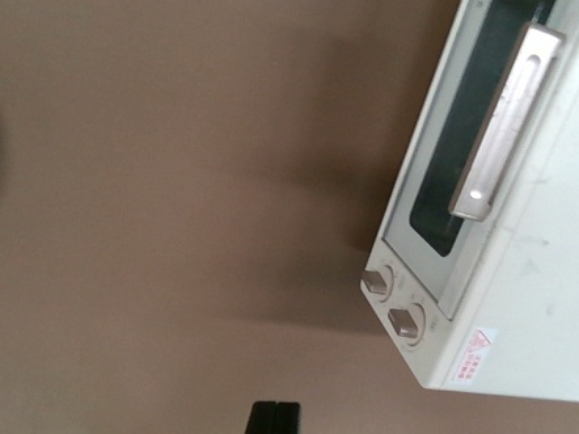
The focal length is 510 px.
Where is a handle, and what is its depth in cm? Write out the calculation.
Location: (537, 45)
Endpoints: (465, 217), (545, 27)
Size in the image = sqrt((545 - 465)^2 + (217 - 27)^2) = 206 px
Real size ≈ 13.2 cm
Distance from the camera = focal length * real size / size in the image = 510 * 13.2 / 206 = 32.7 cm
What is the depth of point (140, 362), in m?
0.57
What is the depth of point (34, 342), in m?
0.53
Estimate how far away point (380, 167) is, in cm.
54.1
